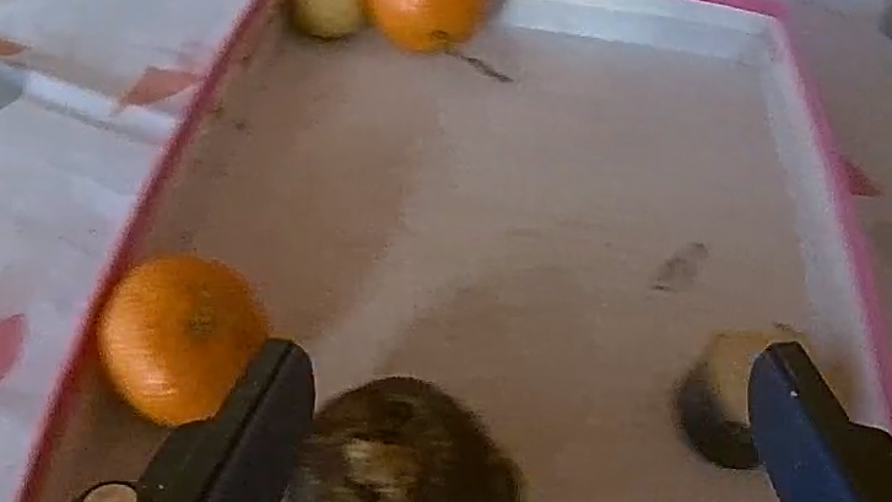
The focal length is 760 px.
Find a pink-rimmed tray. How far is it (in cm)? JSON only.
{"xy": [820, 156], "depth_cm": 22.0}
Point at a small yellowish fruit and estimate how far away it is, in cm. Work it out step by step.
Pixel: (325, 4)
Edges: (288, 4), (365, 4)
Span in the image = 365 - 288 = 77 px
Real span: about 2.7 cm
Depth = focal length * real span / span in the image = 760 * 2.7 / 77 = 26.6 cm
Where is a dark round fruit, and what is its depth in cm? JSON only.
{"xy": [401, 482], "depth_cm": 13.2}
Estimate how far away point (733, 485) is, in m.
0.167
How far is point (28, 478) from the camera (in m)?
0.114
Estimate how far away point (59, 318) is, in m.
0.173
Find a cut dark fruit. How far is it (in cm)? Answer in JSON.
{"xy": [720, 390], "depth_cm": 15.9}
